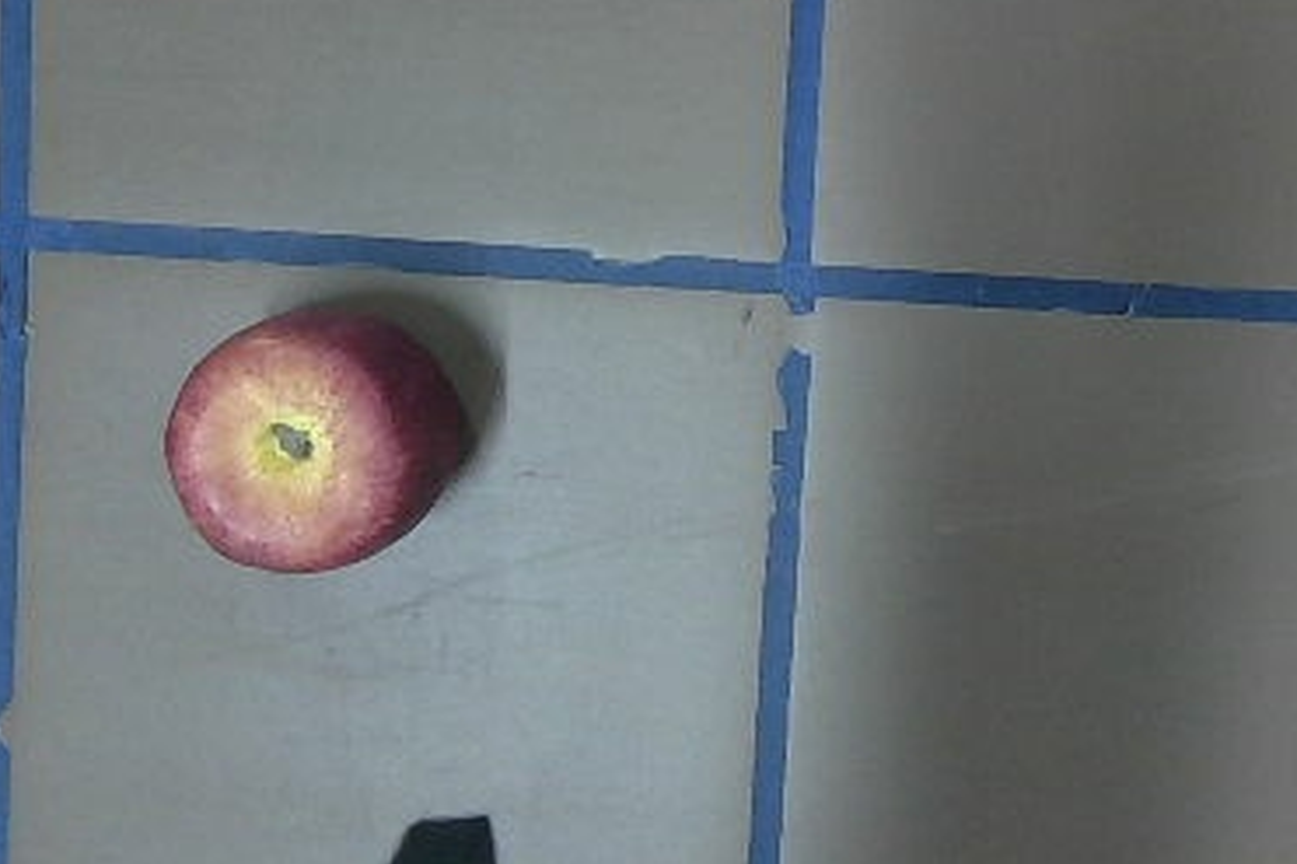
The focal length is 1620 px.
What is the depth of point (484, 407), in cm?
49.7
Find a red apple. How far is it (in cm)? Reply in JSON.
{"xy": [316, 432], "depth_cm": 44.0}
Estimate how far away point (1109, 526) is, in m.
0.498
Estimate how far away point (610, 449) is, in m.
0.498
